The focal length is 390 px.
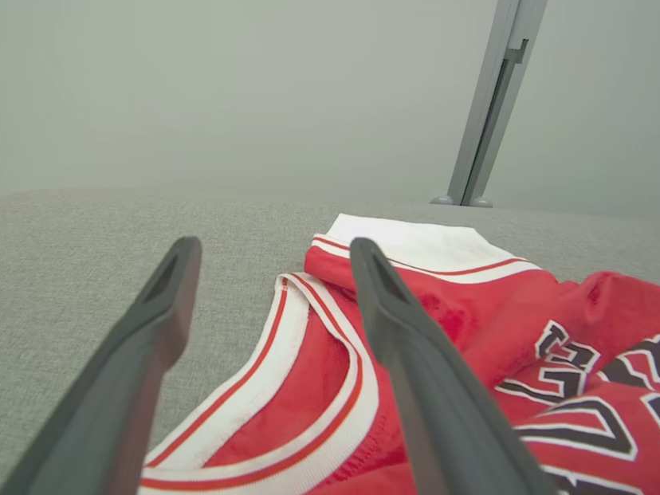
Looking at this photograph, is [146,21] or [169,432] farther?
[146,21]

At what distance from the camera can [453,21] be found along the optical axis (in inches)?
22.78

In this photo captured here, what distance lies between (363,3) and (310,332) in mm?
530

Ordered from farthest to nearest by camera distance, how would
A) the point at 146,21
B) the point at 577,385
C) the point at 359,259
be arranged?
the point at 146,21 → the point at 577,385 → the point at 359,259

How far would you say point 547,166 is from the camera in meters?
0.71

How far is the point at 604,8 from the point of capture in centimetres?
57.1

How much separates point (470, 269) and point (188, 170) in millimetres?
581

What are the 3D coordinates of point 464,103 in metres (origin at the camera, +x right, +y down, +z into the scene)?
(0.220, -0.239, 0.648)

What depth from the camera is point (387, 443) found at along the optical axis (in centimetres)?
17.2

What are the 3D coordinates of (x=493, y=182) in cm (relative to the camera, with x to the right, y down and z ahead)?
(29.5, -12.1, 73.1)

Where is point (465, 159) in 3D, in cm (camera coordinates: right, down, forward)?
(23.8, -15.7, 70.6)

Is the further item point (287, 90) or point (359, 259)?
point (287, 90)

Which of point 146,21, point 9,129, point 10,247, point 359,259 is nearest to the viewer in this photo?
point 359,259

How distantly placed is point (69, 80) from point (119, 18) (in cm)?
14.9

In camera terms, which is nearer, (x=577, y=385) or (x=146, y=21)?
(x=577, y=385)

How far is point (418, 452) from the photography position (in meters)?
0.07

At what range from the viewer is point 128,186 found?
0.72 metres

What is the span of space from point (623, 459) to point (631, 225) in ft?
1.13

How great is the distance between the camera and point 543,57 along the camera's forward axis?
61.0 centimetres

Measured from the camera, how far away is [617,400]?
17.6 cm

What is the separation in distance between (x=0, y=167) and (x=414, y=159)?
0.82m

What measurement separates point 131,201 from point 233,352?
251mm

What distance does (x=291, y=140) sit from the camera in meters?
0.68
